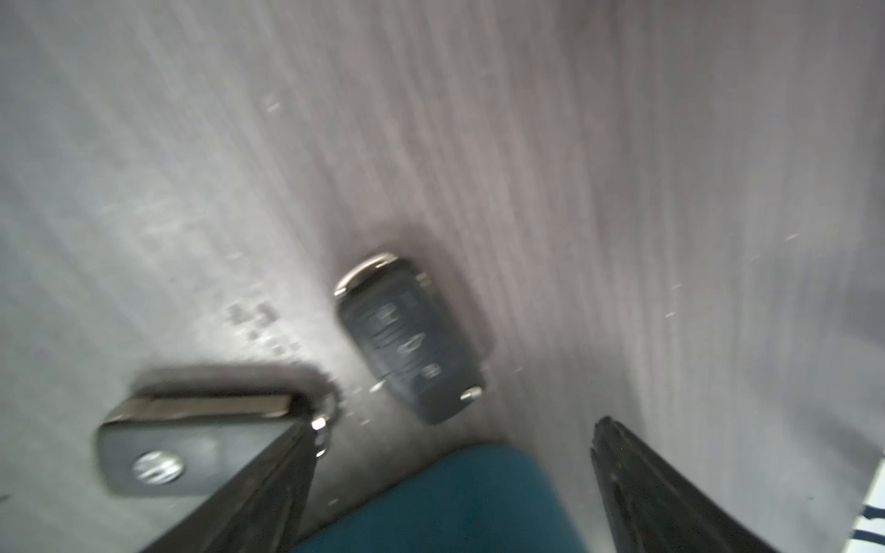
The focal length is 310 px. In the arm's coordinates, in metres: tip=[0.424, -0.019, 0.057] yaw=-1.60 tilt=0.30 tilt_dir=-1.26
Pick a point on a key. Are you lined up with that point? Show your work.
Key: pixel (411, 335)
Spot straight below the gripper: (431, 385)
Gap right in the image ≈ -0.006 m
Gap up in the image ≈ 0.022 m
Image right, in the arm's axes = (cos(yaw), sin(yaw)) = (cos(-1.60), sin(-1.60)) = (-0.029, -1.000)
Image up, in the arm's axes = (-sin(yaw), cos(yaw)) = (1.000, -0.029)
Move = gap right × image right + gap up × image up = -0.006 × (-0.029, -1.000) + 0.022 × (1.000, -0.029) = (0.022, 0.005) m
New position = tip + move = (0.424, -0.019) + (0.022, 0.005) = (0.446, -0.014) m
Distance to move = √(0.022² + 0.005²) = 0.023 m
Lined up (within 0.02 m)? 0.023 ≥ 0.02, so no
